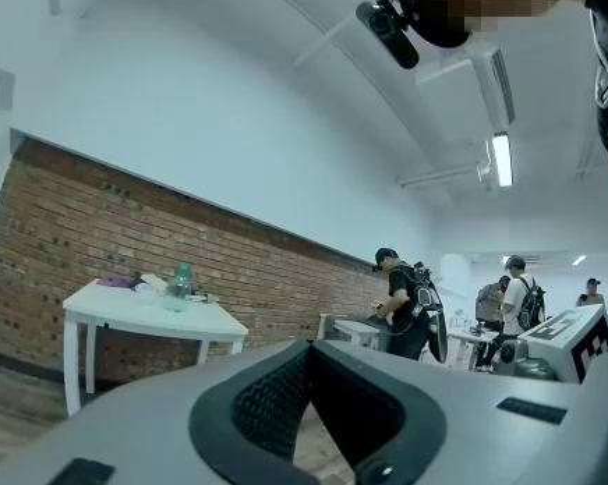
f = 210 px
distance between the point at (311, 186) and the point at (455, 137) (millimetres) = 1653
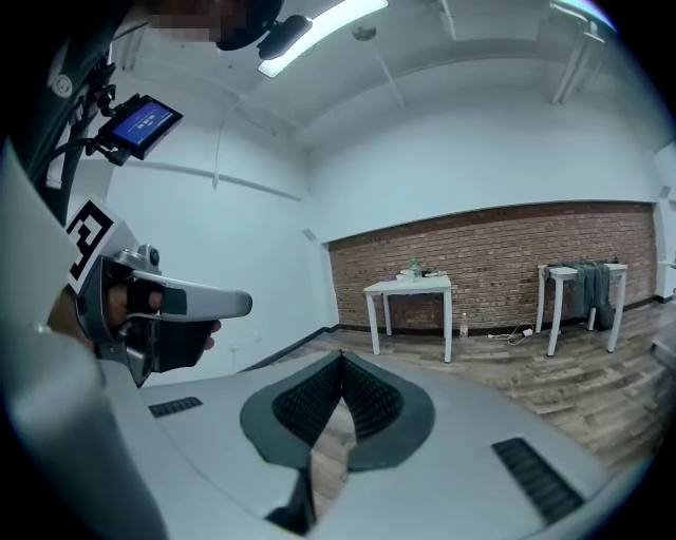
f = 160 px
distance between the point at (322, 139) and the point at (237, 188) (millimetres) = 1645
